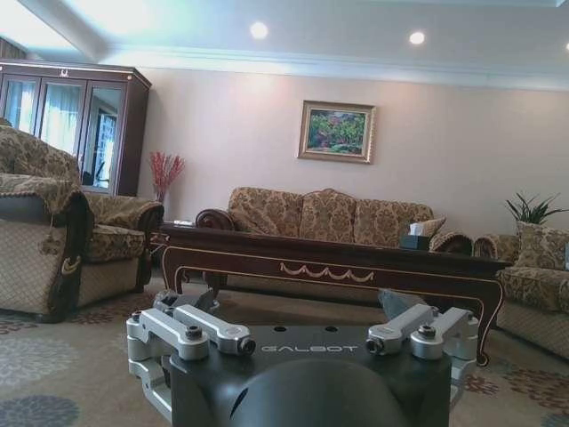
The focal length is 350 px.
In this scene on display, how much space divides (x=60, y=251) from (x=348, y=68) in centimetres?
333.6

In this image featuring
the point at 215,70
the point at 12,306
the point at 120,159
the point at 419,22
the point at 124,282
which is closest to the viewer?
the point at 12,306

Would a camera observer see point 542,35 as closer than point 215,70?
Yes

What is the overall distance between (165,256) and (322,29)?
2.731 m

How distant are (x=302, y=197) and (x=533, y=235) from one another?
1936 mm

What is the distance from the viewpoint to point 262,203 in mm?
3478

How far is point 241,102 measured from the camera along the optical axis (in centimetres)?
387.3

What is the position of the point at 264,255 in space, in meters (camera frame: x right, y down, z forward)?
(-0.076, 0.195, 1.706)

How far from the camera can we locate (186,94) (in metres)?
3.929

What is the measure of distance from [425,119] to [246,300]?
268.9 centimetres

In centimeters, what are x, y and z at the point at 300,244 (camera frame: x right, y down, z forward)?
(10.1, 13.7, 168.5)

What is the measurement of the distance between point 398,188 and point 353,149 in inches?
24.73

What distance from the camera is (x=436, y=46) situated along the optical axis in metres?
3.411

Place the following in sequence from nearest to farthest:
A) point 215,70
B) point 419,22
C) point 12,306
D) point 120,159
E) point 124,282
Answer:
point 12,306 < point 124,282 < point 419,22 < point 120,159 < point 215,70

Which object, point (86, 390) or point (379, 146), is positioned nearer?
point (86, 390)

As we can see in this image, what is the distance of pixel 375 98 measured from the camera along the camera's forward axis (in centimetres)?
375.4

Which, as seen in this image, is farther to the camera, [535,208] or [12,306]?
[535,208]

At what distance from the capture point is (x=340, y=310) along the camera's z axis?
251.5 centimetres

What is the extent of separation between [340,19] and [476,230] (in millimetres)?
2472

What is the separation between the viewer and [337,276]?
167.6 cm

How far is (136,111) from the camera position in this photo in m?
3.716

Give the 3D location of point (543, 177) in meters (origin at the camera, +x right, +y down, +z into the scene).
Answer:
(2.718, -0.395, 3.552)

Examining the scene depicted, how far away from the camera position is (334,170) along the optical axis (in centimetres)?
375.1
